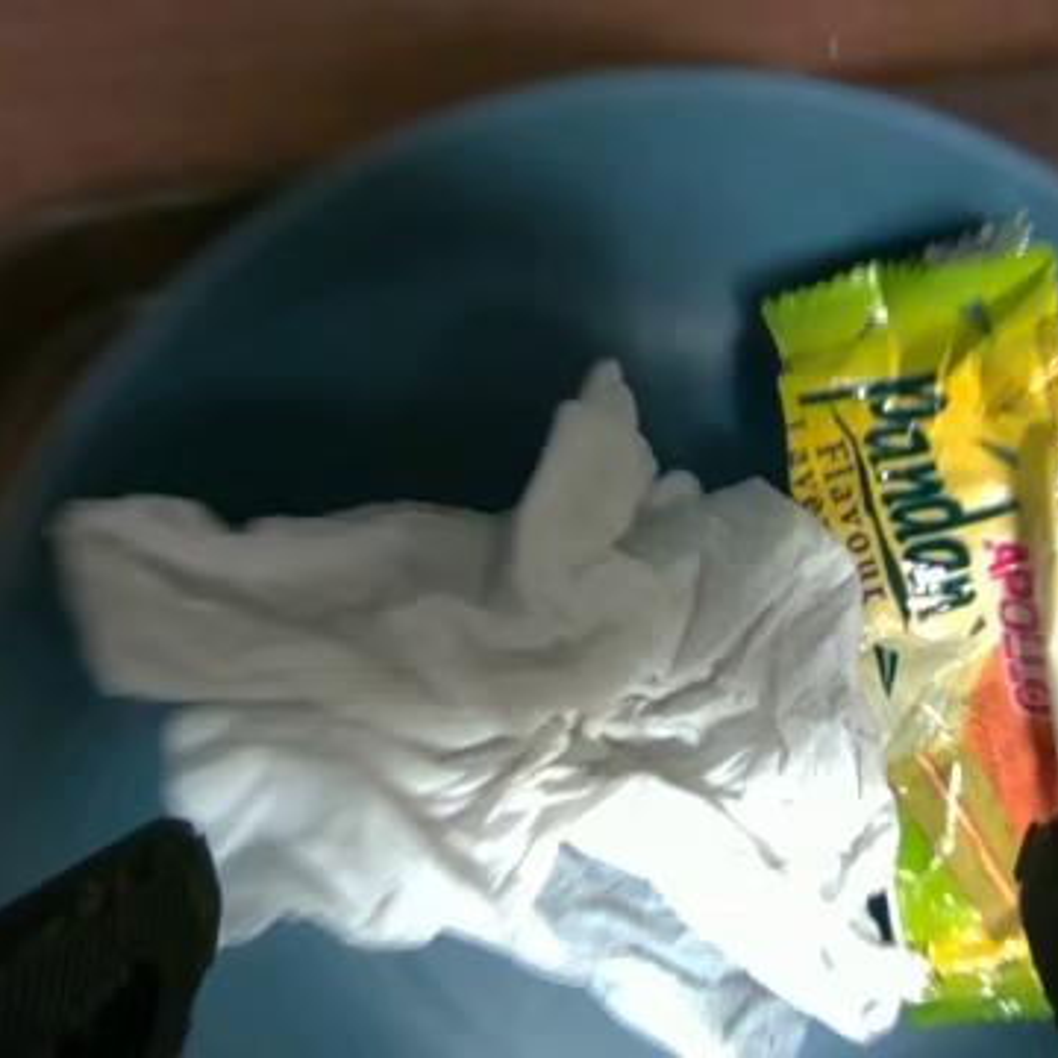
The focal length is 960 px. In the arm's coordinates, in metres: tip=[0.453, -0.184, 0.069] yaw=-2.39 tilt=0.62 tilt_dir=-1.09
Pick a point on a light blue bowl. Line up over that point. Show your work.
Light blue bowl: pixel (562, 230)
Going straight down, the gripper lands at: (543, 796)
Gap right in the image ≈ 0.001 m
Gap up in the image ≈ 0.087 m
Image right, in the arm's axes = (cos(yaw), sin(yaw)) = (cos(-2.39), sin(-2.39)) = (-0.731, -0.683)
Image up, in the arm's axes = (-sin(yaw), cos(yaw)) = (0.683, -0.731)
Move = gap right × image right + gap up × image up = 0.001 × (-0.731, -0.683) + 0.087 × (0.683, -0.731) = (0.059, -0.064) m
New position = tip + move = (0.453, -0.184) + (0.059, -0.064) = (0.512, -0.248) m
Length of the move = √(0.059² + (-0.064)²) = 0.087 m
Already lined up (within 0.02 m)? 0.087 ≥ 0.02, so no
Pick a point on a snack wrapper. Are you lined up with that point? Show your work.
Snack wrapper: pixel (930, 386)
Going straight down, the gripper lands at: (543, 796)
Gap right in the image ≈ 0.059 m
Gap up in the image ≈ 0.065 m
Image right, in the arm's axes = (cos(yaw), sin(yaw)) = (cos(-2.39), sin(-2.39)) = (-0.731, -0.683)
Image up, in the arm's axes = (-sin(yaw), cos(yaw)) = (0.683, -0.731)
Move = gap right × image right + gap up × image up = 0.059 × (-0.731, -0.683) + 0.065 × (0.683, -0.731) = (0.001, -0.088) m
New position = tip + move = (0.453, -0.184) + (0.001, -0.088) = (0.454, -0.272) m
Length of the move = √(0.001² + (-0.088)²) = 0.088 m
Lined up (within 0.02 m)? 0.088 ≥ 0.02, so no
